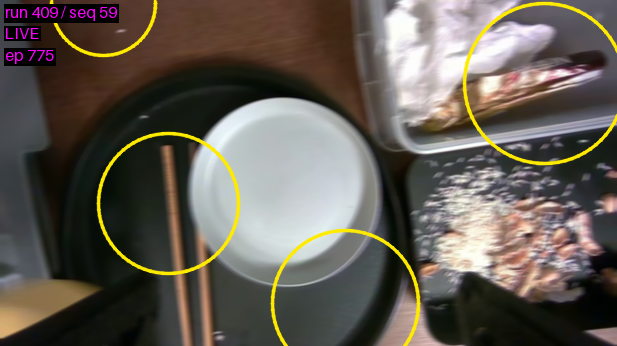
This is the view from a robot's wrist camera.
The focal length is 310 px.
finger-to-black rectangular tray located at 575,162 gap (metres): 0.355
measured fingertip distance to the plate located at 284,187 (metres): 0.233
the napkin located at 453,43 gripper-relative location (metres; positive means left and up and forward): -0.122, 0.061, 0.210
